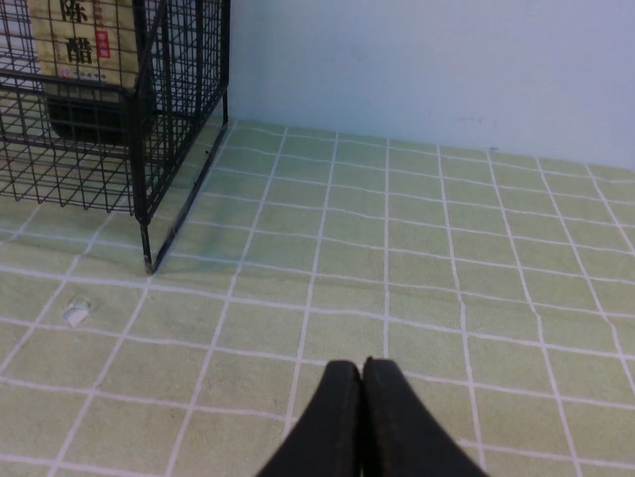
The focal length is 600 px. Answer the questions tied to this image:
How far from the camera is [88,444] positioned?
11.17 inches

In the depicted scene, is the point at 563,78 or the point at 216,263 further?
the point at 563,78

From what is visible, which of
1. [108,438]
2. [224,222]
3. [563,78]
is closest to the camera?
[108,438]

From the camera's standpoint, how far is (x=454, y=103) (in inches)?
23.07

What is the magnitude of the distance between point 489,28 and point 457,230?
0.650ft

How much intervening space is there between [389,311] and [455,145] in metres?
0.284

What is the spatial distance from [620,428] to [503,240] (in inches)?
7.22

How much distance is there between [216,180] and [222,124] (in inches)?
4.29

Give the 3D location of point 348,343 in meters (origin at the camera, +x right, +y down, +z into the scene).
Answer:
(0.019, 0.063, 0.358)

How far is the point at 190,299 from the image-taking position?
376 millimetres

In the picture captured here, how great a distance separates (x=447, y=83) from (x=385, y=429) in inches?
20.95

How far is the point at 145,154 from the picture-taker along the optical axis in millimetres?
391

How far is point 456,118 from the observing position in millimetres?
595

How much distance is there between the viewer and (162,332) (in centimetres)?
35.0

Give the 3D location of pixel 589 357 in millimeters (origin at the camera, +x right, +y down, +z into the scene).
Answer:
(170, 74, 369)

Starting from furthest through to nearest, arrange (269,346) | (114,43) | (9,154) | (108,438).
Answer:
(9,154) > (114,43) > (269,346) > (108,438)

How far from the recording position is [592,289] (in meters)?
0.431

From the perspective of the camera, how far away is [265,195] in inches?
19.42

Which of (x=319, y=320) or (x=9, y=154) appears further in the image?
(x=9, y=154)

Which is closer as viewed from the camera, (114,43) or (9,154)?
(114,43)

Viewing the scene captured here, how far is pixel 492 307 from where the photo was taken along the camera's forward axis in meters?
0.401

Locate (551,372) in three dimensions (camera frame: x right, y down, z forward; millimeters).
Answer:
(140, 80, 354)

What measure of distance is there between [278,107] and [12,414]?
15.42 inches
